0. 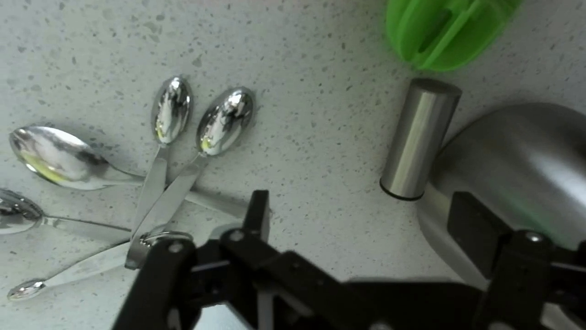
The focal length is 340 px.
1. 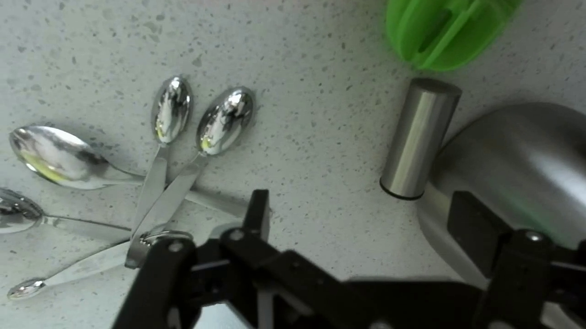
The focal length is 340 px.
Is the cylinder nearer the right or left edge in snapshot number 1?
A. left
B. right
B.
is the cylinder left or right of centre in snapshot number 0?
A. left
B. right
B.
